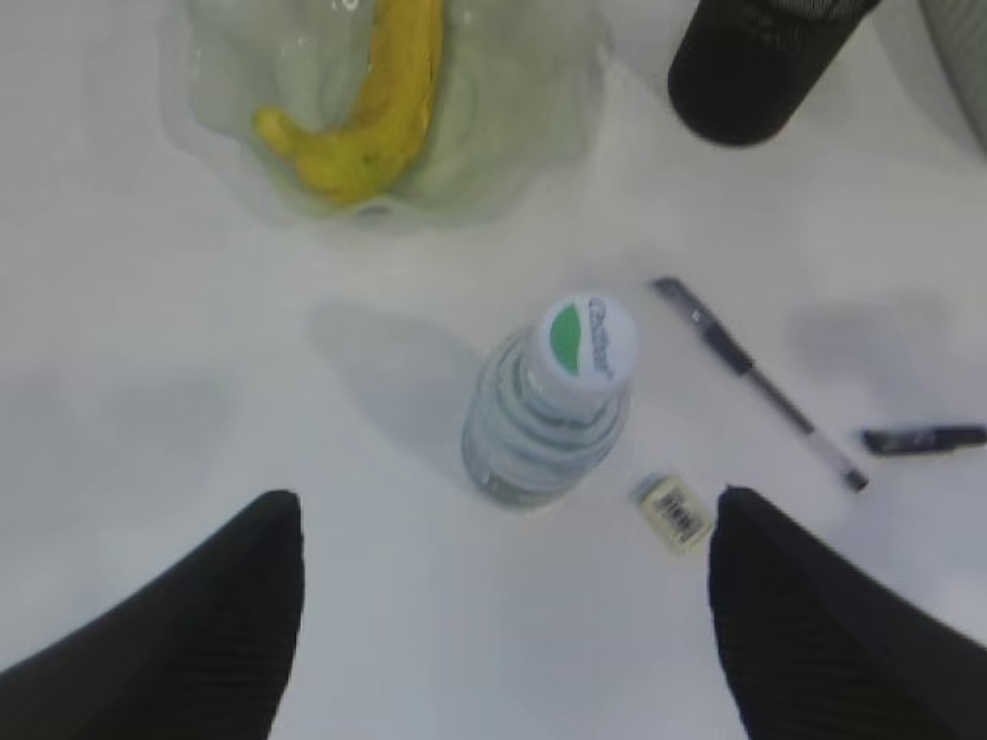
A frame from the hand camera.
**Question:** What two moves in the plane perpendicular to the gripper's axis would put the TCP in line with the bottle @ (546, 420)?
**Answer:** 0.014 m right, then 0.040 m down

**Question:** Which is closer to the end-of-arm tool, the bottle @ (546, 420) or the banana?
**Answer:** bottle

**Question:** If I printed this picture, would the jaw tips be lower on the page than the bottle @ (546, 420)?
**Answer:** yes

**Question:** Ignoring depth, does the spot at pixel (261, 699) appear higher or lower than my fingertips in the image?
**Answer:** lower

